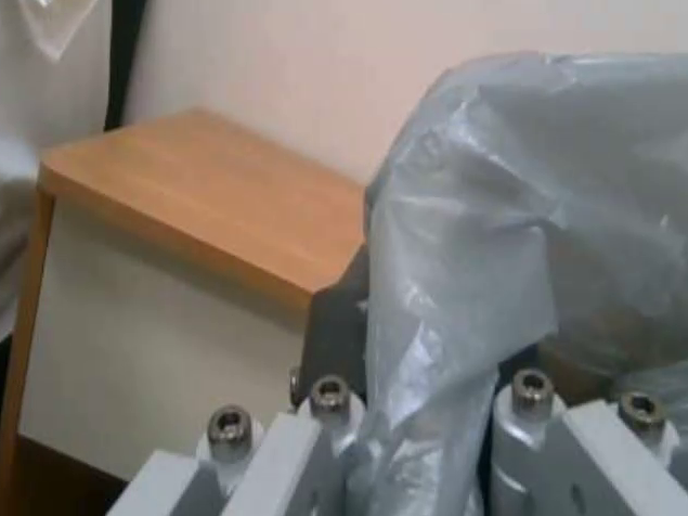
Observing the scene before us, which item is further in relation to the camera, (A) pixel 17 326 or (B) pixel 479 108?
(A) pixel 17 326

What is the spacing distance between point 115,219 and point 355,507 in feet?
0.99

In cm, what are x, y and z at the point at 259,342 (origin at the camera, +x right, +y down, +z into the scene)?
(-5.9, 4.5, 38.1)

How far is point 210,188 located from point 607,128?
0.36 metres

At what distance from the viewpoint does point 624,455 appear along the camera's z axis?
80 millimetres

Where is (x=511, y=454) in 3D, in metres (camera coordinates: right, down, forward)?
(0.032, 0.028, 0.099)

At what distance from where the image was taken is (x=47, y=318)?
1.270 feet

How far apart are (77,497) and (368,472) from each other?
555 mm

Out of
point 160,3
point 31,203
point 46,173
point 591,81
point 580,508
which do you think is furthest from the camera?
point 160,3

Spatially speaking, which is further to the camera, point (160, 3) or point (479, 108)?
point (160, 3)

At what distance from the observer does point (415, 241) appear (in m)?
0.12

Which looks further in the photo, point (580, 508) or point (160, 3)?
point (160, 3)

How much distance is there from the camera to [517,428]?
9.8 centimetres

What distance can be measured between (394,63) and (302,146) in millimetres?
141

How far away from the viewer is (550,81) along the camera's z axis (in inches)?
4.96

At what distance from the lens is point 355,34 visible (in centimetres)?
64.8

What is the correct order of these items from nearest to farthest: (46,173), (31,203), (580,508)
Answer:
(580,508)
(46,173)
(31,203)

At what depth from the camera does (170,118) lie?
57.9cm

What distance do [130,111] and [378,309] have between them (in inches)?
25.65

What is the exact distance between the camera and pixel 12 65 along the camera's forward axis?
16.48 inches

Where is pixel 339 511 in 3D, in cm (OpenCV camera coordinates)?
(-0.1, 3.6, 10.1)

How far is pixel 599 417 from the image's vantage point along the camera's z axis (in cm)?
8.7

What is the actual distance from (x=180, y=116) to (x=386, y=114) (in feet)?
0.81
